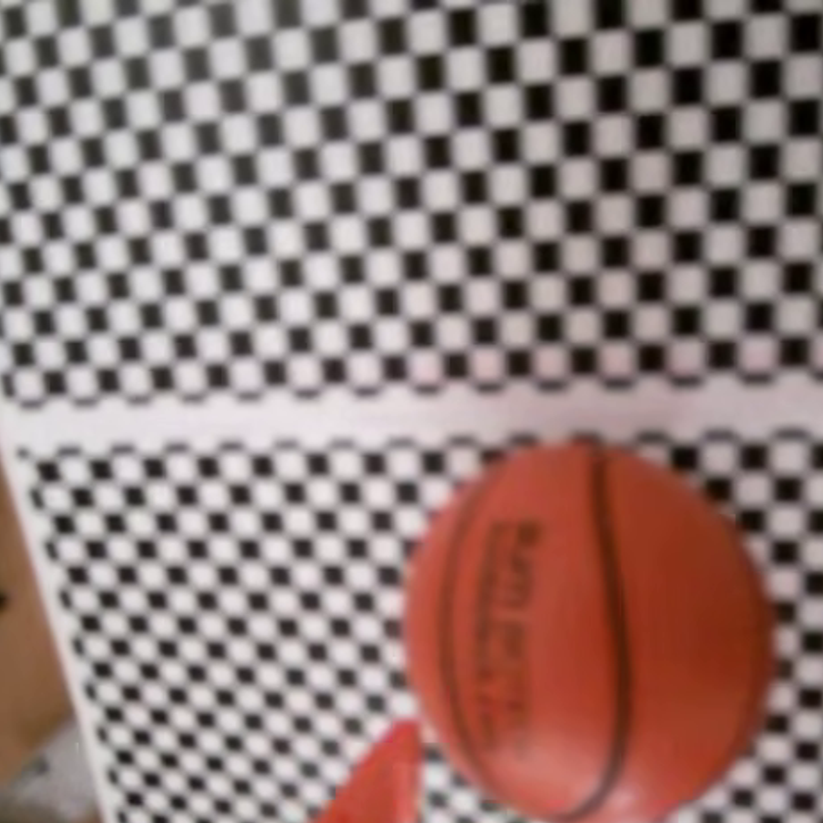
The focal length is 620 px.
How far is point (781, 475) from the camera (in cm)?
12.3
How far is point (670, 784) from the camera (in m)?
0.078
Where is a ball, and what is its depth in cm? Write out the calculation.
Pixel: (590, 634)
Opposite edges: (452, 503), (723, 774)
Apparent size = √((723 − 452)² + (774 − 503)²) = 383 px
Physical size ≈ 5.1 cm
Distance = focal length × physical size / apparent size = 620 × 5.1 / 383 = 8.3 cm
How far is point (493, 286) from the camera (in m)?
0.121
